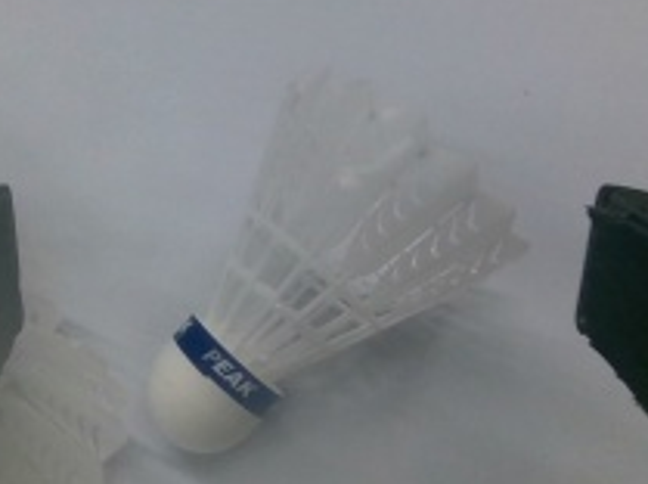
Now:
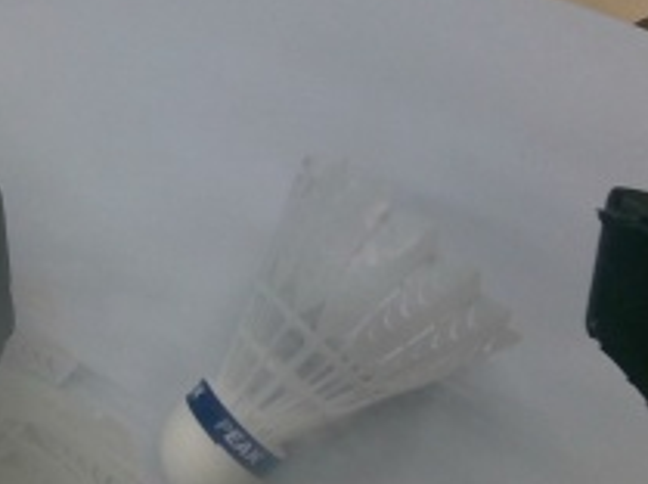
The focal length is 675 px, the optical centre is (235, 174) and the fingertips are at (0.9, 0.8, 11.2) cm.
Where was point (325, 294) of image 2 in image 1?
[312, 204]
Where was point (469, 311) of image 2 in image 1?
[469, 209]
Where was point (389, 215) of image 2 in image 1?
[376, 113]
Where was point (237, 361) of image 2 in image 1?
[225, 290]
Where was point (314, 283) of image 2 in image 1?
[300, 193]
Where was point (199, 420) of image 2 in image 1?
[187, 354]
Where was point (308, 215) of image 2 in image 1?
[292, 129]
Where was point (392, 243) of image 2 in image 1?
[381, 143]
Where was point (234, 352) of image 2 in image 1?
[223, 283]
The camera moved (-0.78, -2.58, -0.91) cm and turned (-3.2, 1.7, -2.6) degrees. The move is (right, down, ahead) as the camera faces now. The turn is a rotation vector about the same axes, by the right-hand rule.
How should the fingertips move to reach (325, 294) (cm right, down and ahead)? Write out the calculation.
In image 1: (312, 204)
Lens distortion: small
Without the rotation = (312, 204) rotated by (3.2, -1.7, 2.6) degrees = (291, 169)
Parallax in y = 169 - 294 = -125 px
Pixels from centre = 169 - 174 = -5 px
Depth = (focal length * move down - pixels from centre * move ahead) / parallax = (675 * (-2.58) - (-5) * (-0.91)) / (-125) = (-1741.5 - 4.55) / (-125) = -1746.05 / (-125) = 14.0 cm
Right of the camera = (x - centre x) * depth / focal length = (325 - 235) * 14.0 / 675 = 1.9 cm
Down from the camera = (y - centre y) * depth / focal length = (294 - 174) * 14.0 / 675 = 2.5 cm
Offset = (right, down, depth) - fingertips = (1.9, 2.5, 14.0) - (0.9, 0.8, 11.2) = (1.0, 1.7, 2.8) cm
Between the fingers? no
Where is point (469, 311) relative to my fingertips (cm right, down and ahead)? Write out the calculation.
In image 1: (469, 209)
Lens distortion: small
Without the rotation = (469, 209) rotated by (3.2, -1.7, 2.6) degrees = (445, 181)
Parallax in y = 181 - 311 = -130 px
Pixels from centre = 181 - 174 = 7 px
Depth = (focal length * move down - pixels from centre * move ahead) / parallax = (675 * (-2.58) - 7 * (-0.91)) / (-130) = (-1741.5 - (-6.37)) / (-130) = -1735.13 / (-130) = 13.3 cm
Right of the camera = (x - centre x) * depth / focal length = (469 - 235) * 13.3 / 675 = 4.6 cm
Down from the camera = (y - centre y) * depth / focal length = (311 - 174) * 13.3 / 675 = 2.7 cm
Offset = (right, down, depth) - fingertips = (4.6, 2.7, 13.3) - (0.9, 0.8, 11.2) = (3.7, 1.9, 2.1) cm
Between the fingers? no
